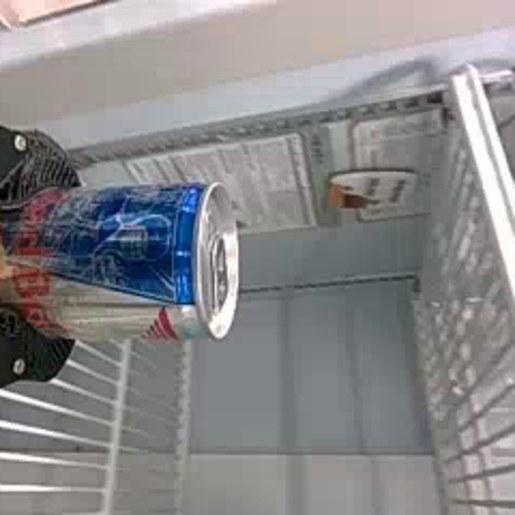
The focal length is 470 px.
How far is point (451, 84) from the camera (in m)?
0.254
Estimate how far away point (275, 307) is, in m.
0.599
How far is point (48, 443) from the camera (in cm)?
60.1
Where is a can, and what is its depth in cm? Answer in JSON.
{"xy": [110, 260], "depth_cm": 14.6}
